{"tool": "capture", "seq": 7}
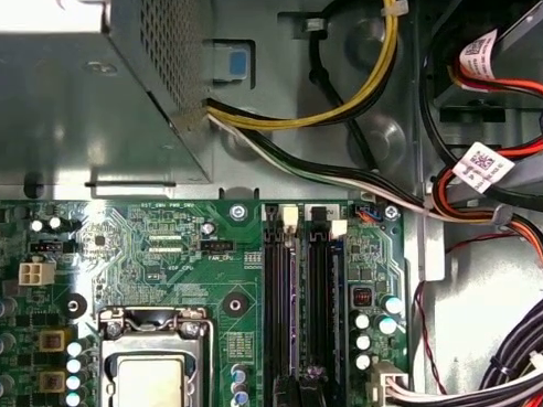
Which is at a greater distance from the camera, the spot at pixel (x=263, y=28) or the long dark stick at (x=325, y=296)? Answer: spot at pixel (x=263, y=28)
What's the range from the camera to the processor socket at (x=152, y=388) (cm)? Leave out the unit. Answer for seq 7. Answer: 19.2
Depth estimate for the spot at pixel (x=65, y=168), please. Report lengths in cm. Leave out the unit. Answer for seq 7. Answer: 17.6
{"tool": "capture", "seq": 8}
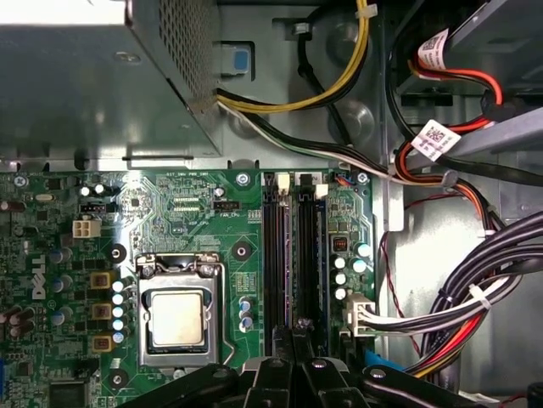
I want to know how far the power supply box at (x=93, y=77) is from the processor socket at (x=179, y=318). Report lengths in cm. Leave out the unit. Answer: 14.9
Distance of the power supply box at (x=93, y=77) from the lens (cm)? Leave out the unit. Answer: 8.6
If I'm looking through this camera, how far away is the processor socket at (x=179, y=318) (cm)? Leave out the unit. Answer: 19.7
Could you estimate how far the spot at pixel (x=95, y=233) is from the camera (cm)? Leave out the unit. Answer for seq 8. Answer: 19.8
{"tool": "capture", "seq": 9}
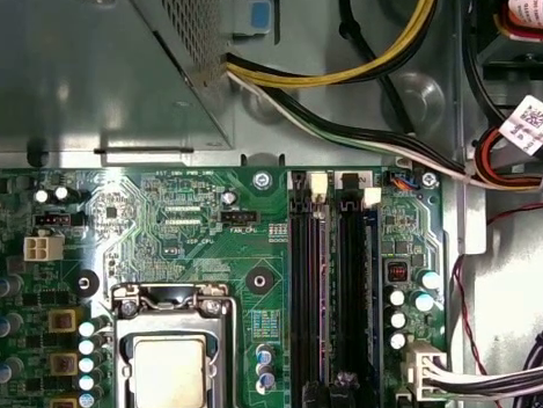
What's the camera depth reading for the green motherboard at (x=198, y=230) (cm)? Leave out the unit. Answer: 20.2
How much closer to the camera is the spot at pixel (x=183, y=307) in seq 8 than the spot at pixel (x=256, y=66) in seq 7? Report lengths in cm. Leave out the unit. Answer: 3.1
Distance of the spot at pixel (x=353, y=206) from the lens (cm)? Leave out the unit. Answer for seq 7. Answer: 20.8
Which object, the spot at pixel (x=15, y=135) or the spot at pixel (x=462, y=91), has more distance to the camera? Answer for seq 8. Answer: spot at pixel (x=462, y=91)
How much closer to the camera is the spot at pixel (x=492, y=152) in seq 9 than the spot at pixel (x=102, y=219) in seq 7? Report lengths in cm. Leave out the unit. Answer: 2.8
